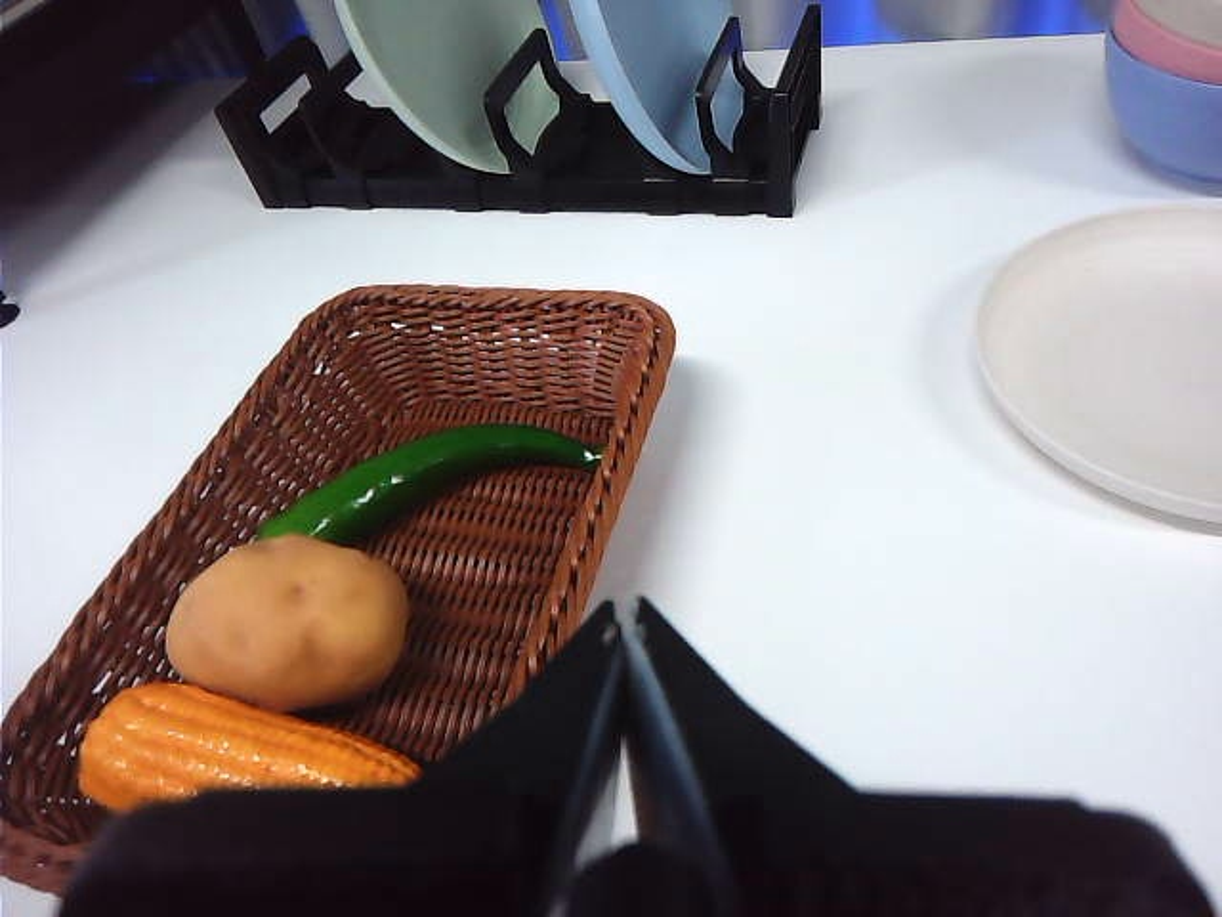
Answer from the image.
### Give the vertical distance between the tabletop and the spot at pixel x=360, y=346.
About 1.8 inches.

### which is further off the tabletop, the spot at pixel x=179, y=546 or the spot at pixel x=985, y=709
The spot at pixel x=179, y=546.

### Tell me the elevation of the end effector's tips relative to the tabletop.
About 8.0 inches.

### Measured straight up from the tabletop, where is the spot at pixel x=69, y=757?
About 1.7 inches.

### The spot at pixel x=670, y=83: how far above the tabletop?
About 2.7 inches.

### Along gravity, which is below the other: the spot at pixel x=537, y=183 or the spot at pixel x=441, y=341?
The spot at pixel x=537, y=183.

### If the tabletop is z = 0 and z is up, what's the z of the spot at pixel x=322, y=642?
About 2.6 inches.

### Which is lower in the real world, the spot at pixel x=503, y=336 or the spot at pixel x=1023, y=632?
The spot at pixel x=1023, y=632.

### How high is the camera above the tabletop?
About 12.5 inches.

